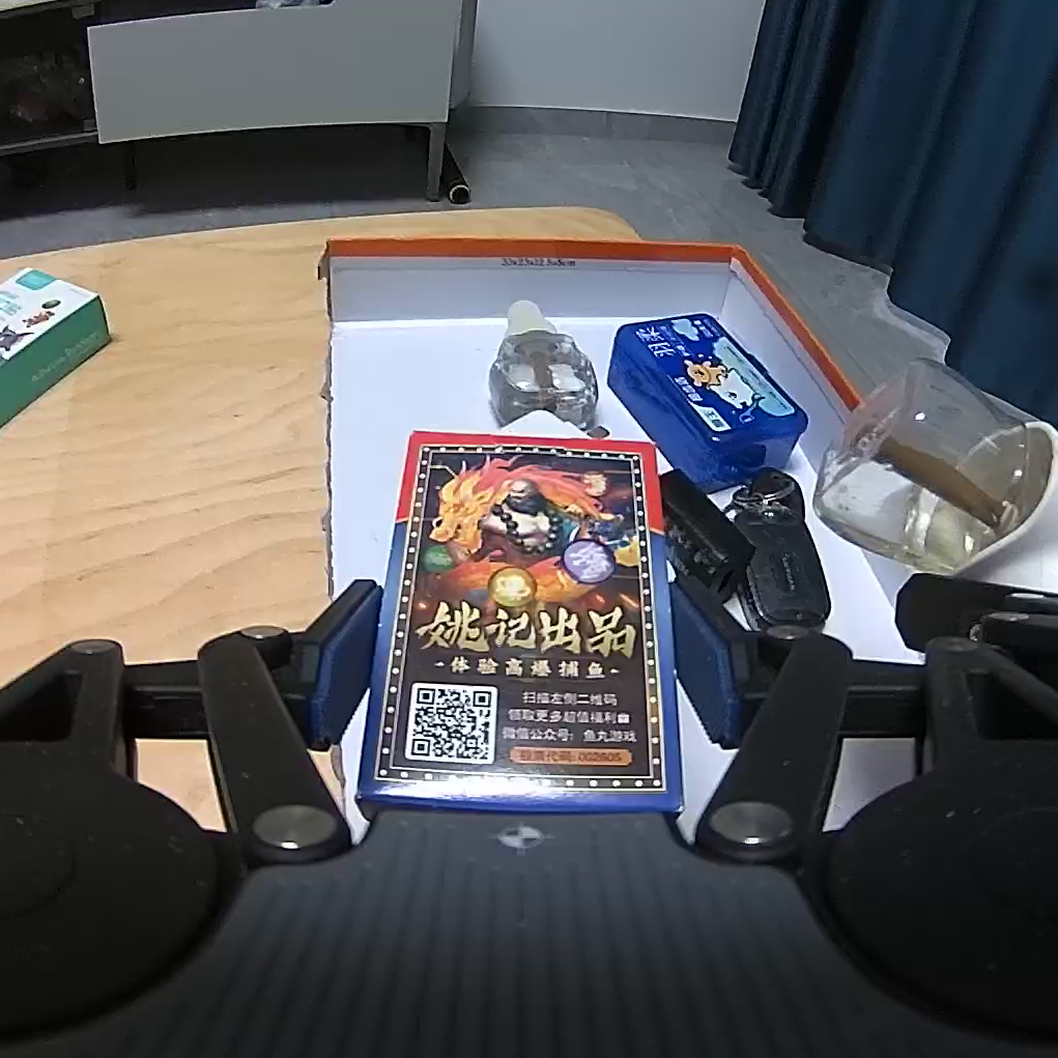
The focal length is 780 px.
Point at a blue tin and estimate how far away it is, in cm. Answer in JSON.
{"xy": [704, 397], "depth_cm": 32.9}
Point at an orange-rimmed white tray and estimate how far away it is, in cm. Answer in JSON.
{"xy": [530, 250], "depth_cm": 39.6}
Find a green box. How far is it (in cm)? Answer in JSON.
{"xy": [4, 348], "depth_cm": 30.9}
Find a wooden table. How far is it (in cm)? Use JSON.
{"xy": [64, 540], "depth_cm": 27.1}
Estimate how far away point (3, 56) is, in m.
1.008
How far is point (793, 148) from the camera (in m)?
1.476
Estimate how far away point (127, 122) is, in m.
1.071
